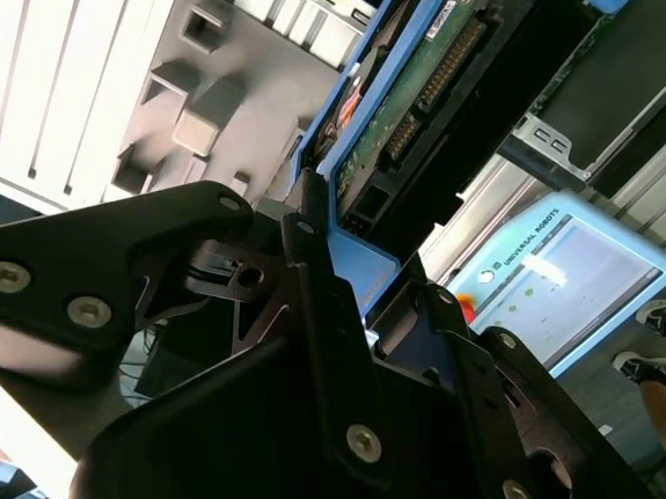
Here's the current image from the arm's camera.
### How far from the camera would you say the spot at (643,410) is in inches? No need to be exact. Tell me briefly.
Roughly 76 inches from the viewpoint.

### Taking 1 inch as the threshold, is the spot at (2,281) beyond it from the camera? True or false?
True

### Of the two, the spot at (512,64) and the spot at (42,90), which is closest to the camera? Tell me briefly.
The spot at (512,64) sits closer.

### Quick check: how far is the spot at (548,292) from the spot at (643,410) in inches? No need to be exact. Tell me briefly.
Approximately 73 inches.

### Next: depth of the spot at (623,327) minus depth of the spot at (595,494). Measure in inches. No need to be exact. Tell me briefly.
Around 64 inches deeper.

